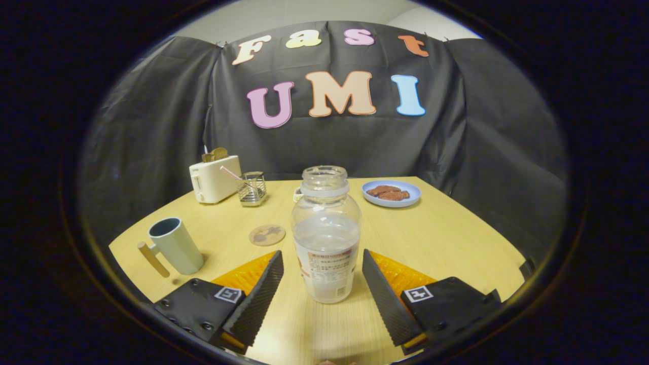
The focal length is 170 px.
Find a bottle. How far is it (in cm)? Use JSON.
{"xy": [325, 221], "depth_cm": 12.0}
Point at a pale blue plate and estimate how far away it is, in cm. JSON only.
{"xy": [406, 186], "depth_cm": 50.5}
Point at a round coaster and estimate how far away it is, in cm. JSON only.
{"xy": [266, 234], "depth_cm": 31.3}
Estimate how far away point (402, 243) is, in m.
0.274
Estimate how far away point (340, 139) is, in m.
0.776
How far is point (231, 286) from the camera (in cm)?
7.2
